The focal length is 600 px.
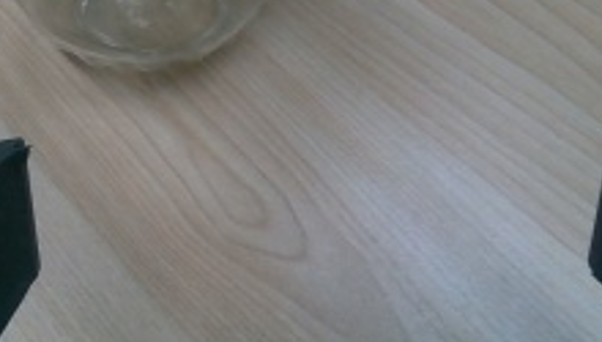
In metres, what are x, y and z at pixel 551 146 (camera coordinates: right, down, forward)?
(0.076, -0.008, 0.187)

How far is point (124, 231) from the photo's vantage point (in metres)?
0.157

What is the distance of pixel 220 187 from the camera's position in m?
0.166

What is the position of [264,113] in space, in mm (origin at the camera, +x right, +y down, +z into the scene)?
(-11, -18, 179)

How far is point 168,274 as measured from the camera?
154 mm

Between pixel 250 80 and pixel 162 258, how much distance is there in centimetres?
6.2

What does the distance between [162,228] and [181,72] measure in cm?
5.1

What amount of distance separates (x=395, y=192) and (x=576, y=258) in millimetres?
52

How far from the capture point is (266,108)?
0.589ft

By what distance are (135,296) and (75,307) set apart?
0.015m

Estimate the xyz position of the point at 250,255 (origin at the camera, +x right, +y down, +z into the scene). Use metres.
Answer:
(-0.014, 0.022, 0.159)

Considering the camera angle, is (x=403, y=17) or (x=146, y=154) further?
(x=403, y=17)

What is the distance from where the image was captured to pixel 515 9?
212 millimetres

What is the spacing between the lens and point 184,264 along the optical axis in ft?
0.510

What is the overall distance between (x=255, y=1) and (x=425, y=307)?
9.4 centimetres

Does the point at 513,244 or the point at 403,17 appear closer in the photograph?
the point at 513,244

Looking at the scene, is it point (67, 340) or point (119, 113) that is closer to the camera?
point (67, 340)

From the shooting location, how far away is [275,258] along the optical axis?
159mm

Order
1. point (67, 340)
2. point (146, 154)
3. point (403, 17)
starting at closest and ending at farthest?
point (67, 340), point (146, 154), point (403, 17)

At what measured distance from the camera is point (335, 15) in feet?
0.656

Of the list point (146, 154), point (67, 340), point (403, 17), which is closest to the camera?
point (67, 340)

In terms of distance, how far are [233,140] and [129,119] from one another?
3.1cm

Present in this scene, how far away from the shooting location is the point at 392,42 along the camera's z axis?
0.198 metres
